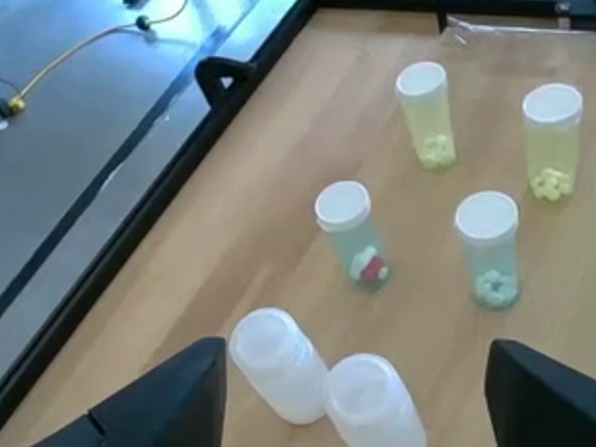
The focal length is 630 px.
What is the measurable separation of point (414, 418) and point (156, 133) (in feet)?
7.006

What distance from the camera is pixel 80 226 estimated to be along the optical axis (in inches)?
81.59

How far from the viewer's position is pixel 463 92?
0.415 m

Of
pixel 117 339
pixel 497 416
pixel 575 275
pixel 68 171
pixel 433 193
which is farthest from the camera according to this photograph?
pixel 68 171

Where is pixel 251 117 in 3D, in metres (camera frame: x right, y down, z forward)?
(-0.052, -0.117, 0.712)

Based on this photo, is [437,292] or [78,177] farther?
[78,177]

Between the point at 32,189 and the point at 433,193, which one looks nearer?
the point at 433,193

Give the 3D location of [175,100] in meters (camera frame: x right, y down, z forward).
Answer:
(-0.454, -0.454, 2.371)

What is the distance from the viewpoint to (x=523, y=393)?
89 millimetres

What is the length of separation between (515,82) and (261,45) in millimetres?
416

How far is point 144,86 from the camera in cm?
250.5

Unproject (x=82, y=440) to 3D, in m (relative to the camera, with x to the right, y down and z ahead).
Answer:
(-0.024, 0.024, 0.068)

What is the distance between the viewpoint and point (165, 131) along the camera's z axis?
2.261 metres

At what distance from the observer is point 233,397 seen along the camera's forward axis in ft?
1.060

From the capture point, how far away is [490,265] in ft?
0.932

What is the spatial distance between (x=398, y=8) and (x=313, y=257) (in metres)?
0.482

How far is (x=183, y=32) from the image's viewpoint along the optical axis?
2.694m

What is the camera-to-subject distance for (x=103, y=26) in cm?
294.4

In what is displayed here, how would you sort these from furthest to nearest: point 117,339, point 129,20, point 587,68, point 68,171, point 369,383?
point 129,20 → point 68,171 → point 117,339 → point 587,68 → point 369,383

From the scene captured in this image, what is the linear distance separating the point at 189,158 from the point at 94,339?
219 millimetres

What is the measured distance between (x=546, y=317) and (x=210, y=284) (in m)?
0.340

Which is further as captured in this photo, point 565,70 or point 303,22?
point 303,22
